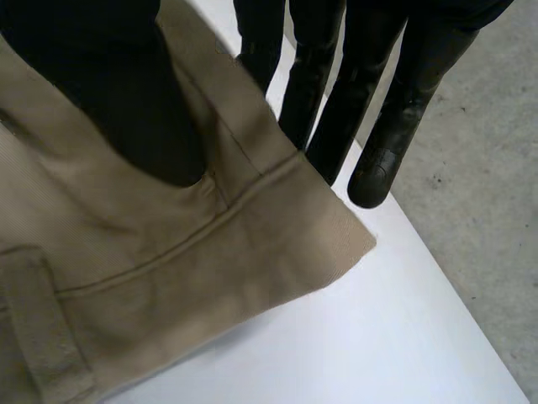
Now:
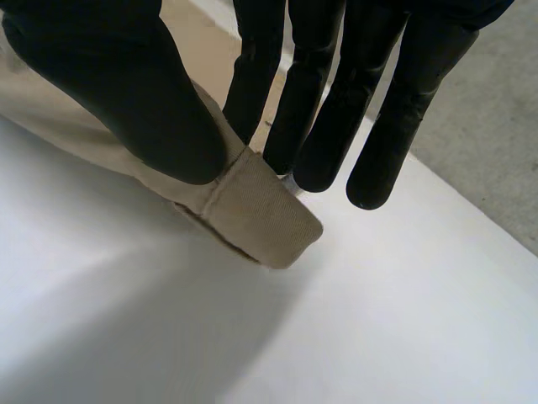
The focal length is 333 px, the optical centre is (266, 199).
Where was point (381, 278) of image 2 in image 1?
[346, 358]
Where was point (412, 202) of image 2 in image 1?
[402, 278]
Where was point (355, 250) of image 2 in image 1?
[327, 315]
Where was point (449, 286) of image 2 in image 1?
[418, 389]
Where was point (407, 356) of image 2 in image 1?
out of view
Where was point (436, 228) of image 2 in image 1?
[419, 315]
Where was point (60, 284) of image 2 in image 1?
out of view
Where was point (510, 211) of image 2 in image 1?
[498, 320]
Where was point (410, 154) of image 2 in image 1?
[412, 227]
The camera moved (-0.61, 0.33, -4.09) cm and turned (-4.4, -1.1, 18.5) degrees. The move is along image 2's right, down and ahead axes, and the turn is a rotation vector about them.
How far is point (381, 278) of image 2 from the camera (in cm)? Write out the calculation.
Same point in image 1: (346, 358)
Lens distortion: small
Corrected for the turn = (346, 358) rotated by (4.4, 1.1, -18.5) degrees = (392, 296)
Parallax in y = 296 - 278 = 18 px
Pixels from centre = 296 - 199 = 97 px
Depth = (focal length · move down - pixels from centre · move ahead) / parallax = (333 · 0.33 - 97 · (-4.09)) / 18 = (109.89 - (-396.73)) / 18 = 506.62 / 18 = 28.1 cm
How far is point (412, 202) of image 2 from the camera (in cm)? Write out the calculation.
Same point in image 1: (402, 278)
Lens distortion: small
Corrected for the turn = (402, 278) rotated by (4.4, 1.1, -18.5) degrees = (422, 205)
Parallax in x = 422 - 412 = 10 px
Pixels from centre = 422 - 266 = 156 px
Depth = (focal length · move right - pixels from centre · move ahead) / parallax = (333 · (-0.61) - 156 · (-4.09)) / 10 = (-203.13 - (-638.04)) / 10 = 434.91 / 10 = 43.5 cm
